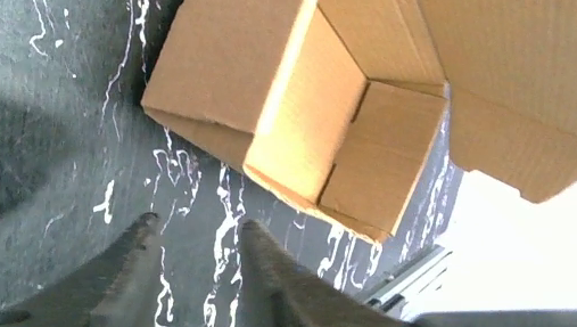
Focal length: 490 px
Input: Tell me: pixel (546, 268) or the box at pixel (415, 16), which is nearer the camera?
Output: The box at pixel (415, 16).
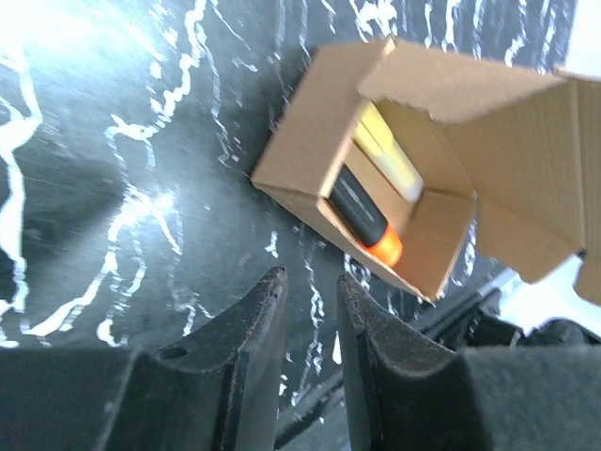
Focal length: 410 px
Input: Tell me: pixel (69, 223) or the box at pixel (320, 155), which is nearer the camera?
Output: Pixel (69, 223).
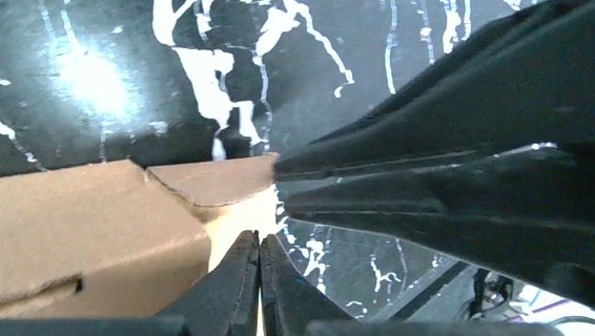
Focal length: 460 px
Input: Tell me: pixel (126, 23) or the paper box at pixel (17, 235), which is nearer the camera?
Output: The paper box at pixel (17, 235).
